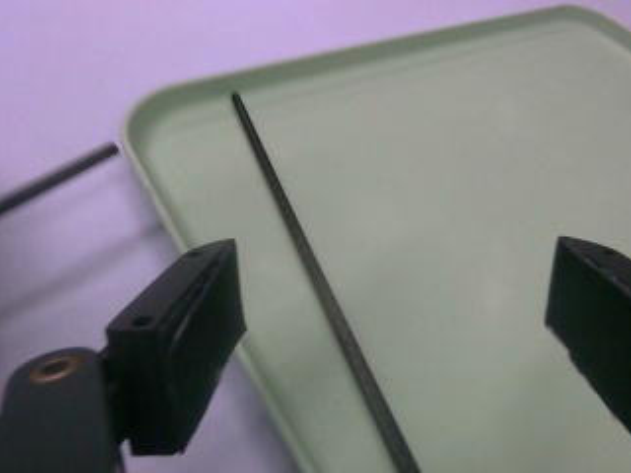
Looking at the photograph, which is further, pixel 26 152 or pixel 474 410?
pixel 26 152

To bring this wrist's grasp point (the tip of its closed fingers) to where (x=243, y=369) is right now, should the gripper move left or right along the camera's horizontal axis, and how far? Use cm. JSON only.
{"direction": "left", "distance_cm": 4.3}

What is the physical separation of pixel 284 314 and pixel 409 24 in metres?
0.242

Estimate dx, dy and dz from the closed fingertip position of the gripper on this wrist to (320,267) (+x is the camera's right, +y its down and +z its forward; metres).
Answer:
(-0.017, 0.004, 0.055)

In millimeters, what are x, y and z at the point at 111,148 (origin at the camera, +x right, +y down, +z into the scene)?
(-83, -36, 182)

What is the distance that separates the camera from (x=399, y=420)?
13.6cm

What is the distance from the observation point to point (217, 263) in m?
0.090

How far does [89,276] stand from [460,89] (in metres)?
0.219

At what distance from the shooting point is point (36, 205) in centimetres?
17.1

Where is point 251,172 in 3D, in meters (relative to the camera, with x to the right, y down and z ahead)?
(-0.028, -0.028, 0.191)

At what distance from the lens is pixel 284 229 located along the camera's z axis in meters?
0.175

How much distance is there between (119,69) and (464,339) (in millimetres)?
210

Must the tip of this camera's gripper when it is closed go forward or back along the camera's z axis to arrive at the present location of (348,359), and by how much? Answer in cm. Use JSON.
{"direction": "forward", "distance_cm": 3.4}

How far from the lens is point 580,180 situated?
219 millimetres

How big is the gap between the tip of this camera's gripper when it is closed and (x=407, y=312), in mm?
54

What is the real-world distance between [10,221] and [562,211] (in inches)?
9.33

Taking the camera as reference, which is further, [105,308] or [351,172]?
[351,172]

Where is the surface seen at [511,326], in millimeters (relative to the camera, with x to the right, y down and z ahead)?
(77, 35, 162)

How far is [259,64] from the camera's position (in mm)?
223

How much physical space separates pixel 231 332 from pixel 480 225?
5.35 inches

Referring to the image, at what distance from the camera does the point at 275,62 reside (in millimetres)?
226

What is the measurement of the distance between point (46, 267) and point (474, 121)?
0.702 feet

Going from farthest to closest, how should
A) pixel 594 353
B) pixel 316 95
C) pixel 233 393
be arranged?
pixel 316 95 > pixel 233 393 > pixel 594 353

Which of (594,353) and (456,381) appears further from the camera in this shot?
(456,381)

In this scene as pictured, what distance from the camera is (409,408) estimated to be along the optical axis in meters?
0.139

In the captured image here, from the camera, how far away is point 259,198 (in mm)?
183

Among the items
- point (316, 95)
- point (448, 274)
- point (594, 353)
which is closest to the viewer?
point (594, 353)
